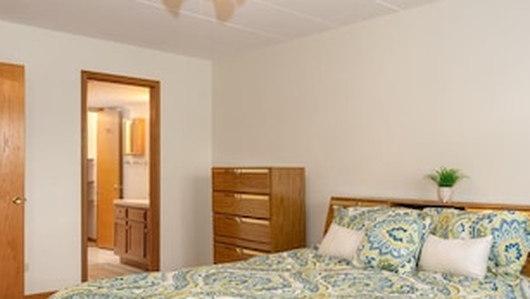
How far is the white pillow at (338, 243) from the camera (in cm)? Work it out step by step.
Edges: (322, 238), (359, 248)
True size ~ 25.4 cm
Apparent size = sqrt((359 - 322)**2 + (248 - 238)**2) = 38 px
Focal length ~ 500 px
Depth = focal length * true size / apparent size = 500 * 25.4 / 38 = 334.2 cm
